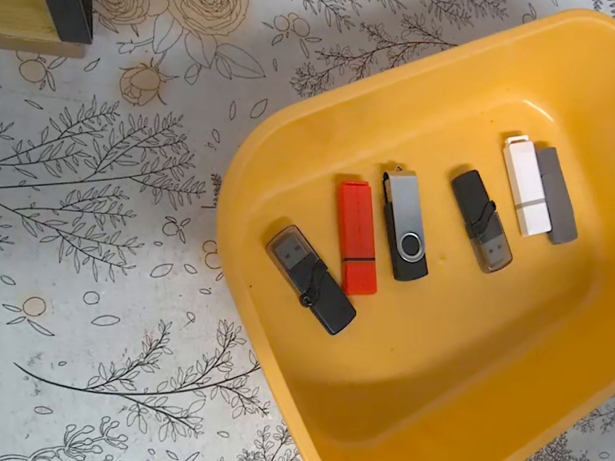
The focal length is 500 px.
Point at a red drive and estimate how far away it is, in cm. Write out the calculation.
Position in the image: (356, 195)
Edges: (354, 182), (360, 295)
Size in the image = √((360 - 354)² + (295 - 182)²) = 113 px
Physical size ≈ 5.5 cm
Distance from the camera = focal length × physical size / size in the image = 500 × 5.5 / 113 = 24.3 cm
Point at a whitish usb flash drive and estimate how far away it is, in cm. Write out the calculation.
Position in the image: (520, 155)
Edges: (516, 136), (536, 234)
Size in the image = √((536 - 516)² + (234 - 136)²) = 100 px
Physical size ≈ 5.6 cm
Distance from the camera = focal length × physical size / size in the image = 500 × 5.6 / 100 = 28.0 cm
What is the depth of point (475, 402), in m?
0.268
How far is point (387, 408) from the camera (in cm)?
26.5
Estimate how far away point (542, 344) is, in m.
0.298
